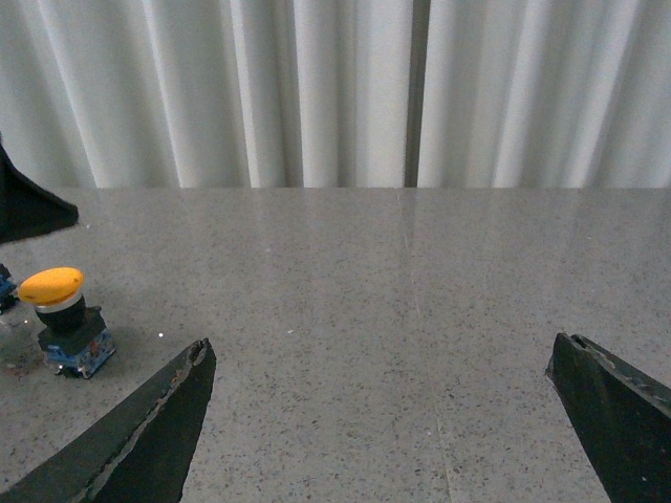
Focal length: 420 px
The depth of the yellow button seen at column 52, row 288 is 27.7 cm.
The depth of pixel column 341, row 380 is 30.0 cm.
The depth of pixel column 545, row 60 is 55.0 cm.
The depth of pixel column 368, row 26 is 53.8 cm.
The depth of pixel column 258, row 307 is 37.7 cm.
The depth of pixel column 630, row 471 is 7.7 cm.
